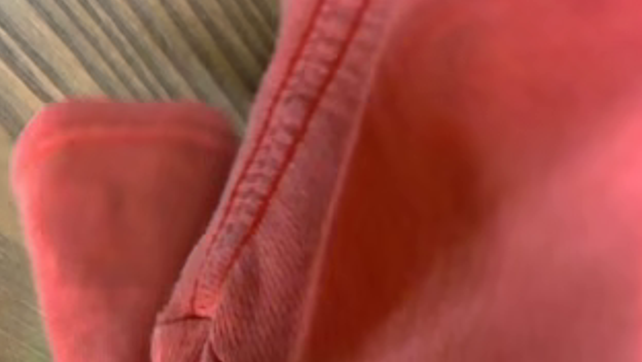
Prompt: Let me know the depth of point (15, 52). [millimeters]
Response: 192mm.

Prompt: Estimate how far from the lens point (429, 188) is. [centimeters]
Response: I'd say 16.2cm.

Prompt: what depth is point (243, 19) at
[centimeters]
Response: It's about 19.6cm away.

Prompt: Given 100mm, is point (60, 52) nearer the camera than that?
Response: no

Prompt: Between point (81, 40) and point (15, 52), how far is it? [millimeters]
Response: Close to 21mm.

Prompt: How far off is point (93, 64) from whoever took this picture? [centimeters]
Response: About 19.8cm from the camera.

